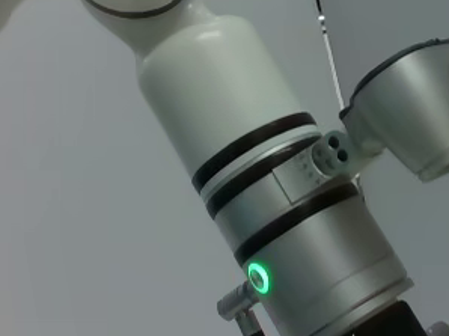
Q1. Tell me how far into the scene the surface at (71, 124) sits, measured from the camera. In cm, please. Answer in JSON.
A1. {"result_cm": 86.6}

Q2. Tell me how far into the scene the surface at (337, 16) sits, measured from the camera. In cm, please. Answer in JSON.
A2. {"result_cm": 95.1}

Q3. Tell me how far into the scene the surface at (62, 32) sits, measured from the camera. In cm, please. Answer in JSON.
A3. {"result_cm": 87.2}

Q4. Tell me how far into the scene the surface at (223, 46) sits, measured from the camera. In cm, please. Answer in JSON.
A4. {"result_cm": 39.9}

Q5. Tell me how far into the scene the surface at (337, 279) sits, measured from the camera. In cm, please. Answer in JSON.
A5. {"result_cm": 36.9}

